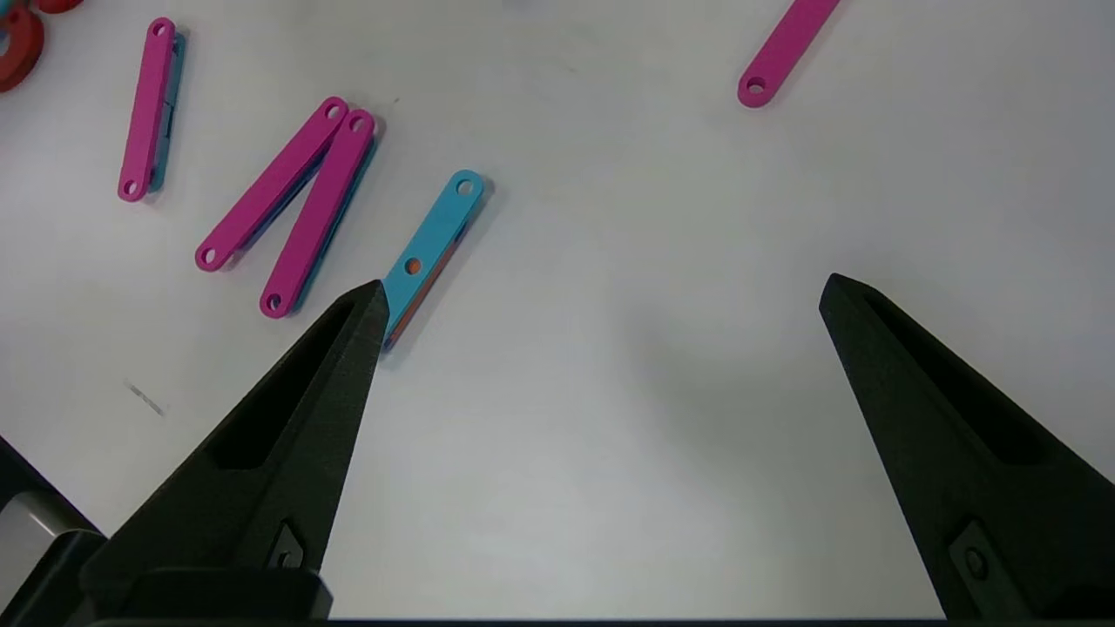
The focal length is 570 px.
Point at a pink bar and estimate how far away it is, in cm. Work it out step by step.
Pixel: (346, 153)
Edge pixels: (270, 316), (366, 112)
Span in the image = √((366 − 270)² + (316 − 112)²) = 225 px
Physical span ≈ 12.8 cm
Depth = focal length × physical span / span in the image = 570 × 12.8 / 225 = 32.4 cm
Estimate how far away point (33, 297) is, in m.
0.370
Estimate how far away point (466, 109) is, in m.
0.325
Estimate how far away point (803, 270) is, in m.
0.267
